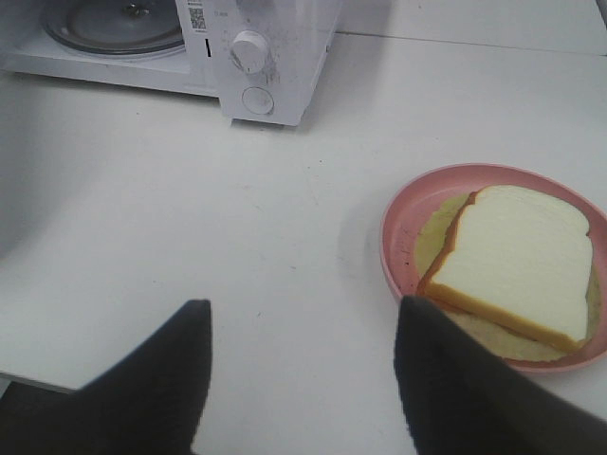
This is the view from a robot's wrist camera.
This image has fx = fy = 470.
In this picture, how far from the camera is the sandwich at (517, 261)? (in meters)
0.369 meters
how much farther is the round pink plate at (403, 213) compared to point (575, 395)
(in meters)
0.101 meters
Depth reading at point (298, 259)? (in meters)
0.436 meters
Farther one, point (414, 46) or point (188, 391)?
Point (414, 46)
